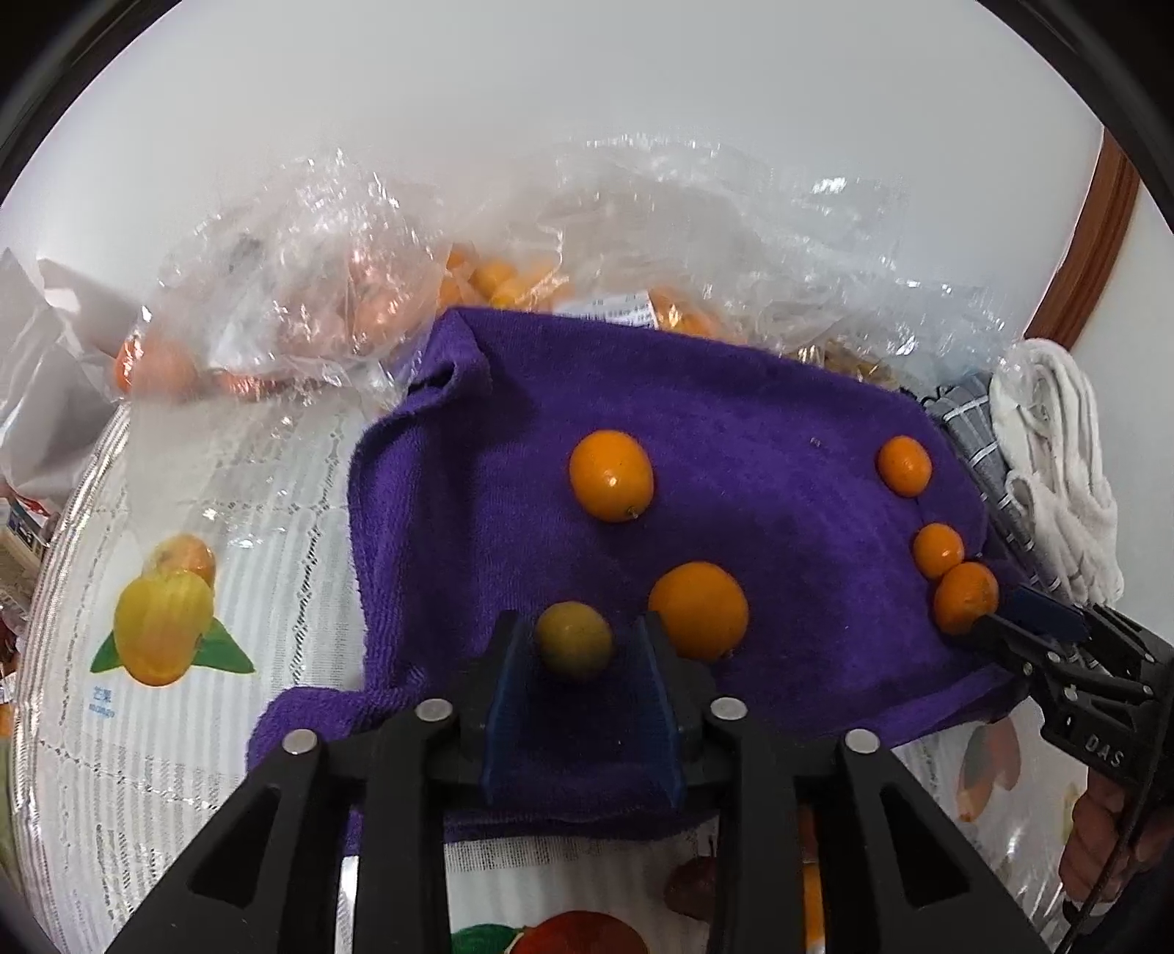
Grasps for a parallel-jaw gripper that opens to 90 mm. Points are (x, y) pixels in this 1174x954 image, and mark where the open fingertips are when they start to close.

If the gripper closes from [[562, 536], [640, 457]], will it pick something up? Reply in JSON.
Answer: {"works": true}

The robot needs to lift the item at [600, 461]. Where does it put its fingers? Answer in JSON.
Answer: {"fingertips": [[551, 447], [666, 545]]}

